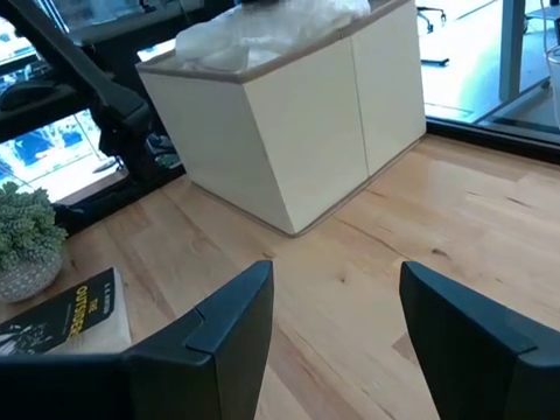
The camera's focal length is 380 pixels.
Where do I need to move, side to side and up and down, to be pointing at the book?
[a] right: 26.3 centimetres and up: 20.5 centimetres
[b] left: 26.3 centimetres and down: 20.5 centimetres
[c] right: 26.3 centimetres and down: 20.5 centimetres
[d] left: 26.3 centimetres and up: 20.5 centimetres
b
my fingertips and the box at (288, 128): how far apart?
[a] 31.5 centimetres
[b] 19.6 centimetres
a
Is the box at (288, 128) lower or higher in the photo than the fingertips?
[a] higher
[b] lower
a
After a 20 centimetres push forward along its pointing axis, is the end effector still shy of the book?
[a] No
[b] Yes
b
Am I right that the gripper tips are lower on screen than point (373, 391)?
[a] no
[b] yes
a
